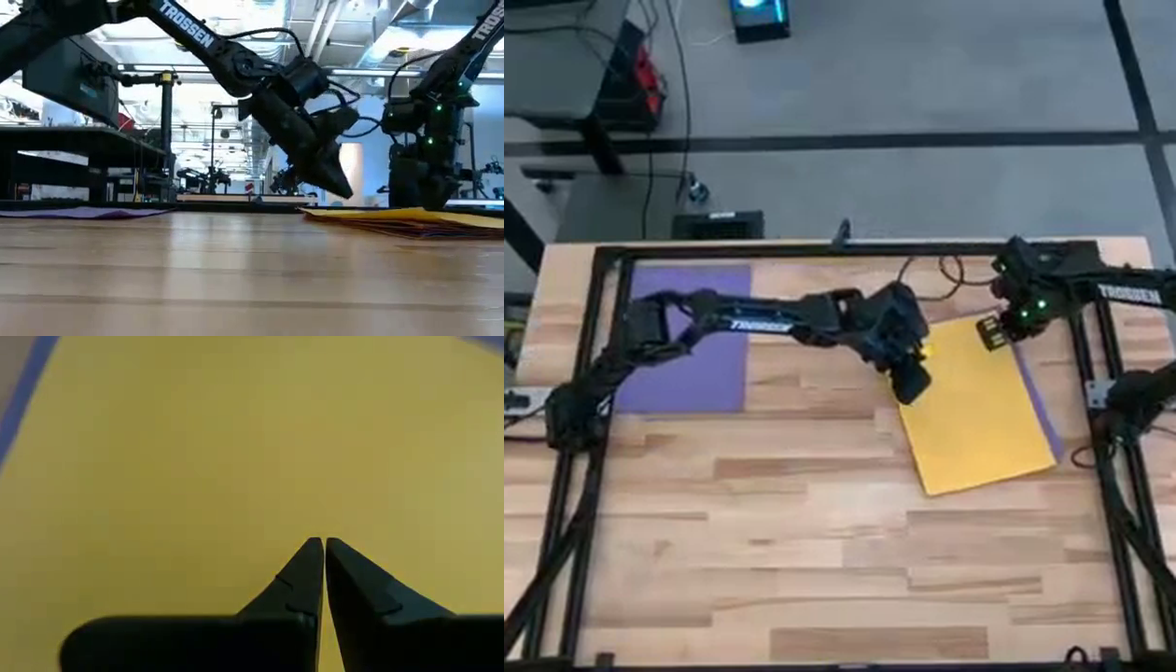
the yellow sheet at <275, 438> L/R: Left.
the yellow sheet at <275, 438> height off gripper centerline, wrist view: Up by 3.1 cm.
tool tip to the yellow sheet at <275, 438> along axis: 6.3 cm.
